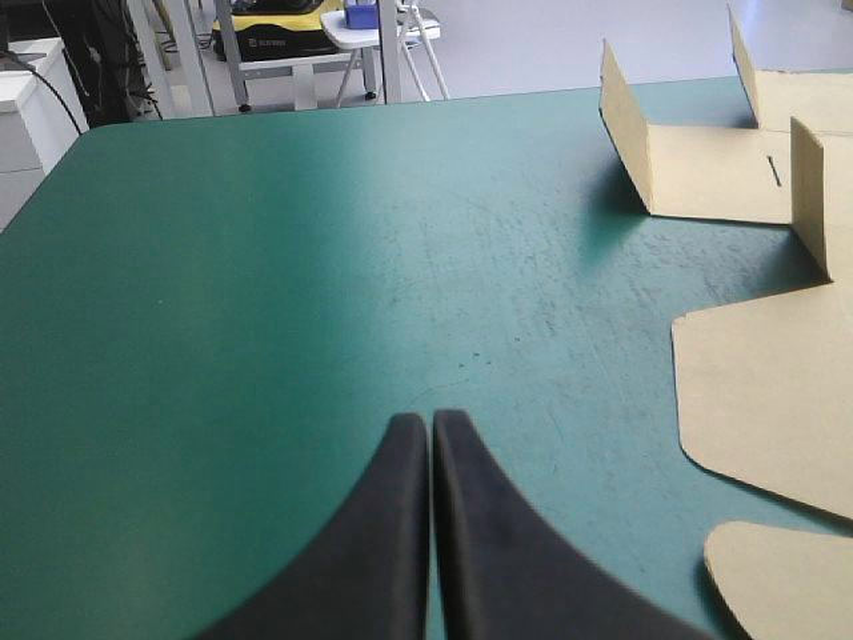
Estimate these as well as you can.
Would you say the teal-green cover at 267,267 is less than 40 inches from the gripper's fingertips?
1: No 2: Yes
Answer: 2: Yes
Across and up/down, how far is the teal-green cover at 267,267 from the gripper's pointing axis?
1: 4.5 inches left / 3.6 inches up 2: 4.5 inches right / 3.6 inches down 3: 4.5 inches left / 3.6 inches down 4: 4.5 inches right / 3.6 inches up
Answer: 3: 4.5 inches left / 3.6 inches down
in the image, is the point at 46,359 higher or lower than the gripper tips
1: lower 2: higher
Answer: 2: higher
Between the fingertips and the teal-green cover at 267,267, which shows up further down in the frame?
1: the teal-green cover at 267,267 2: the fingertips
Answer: 2: the fingertips
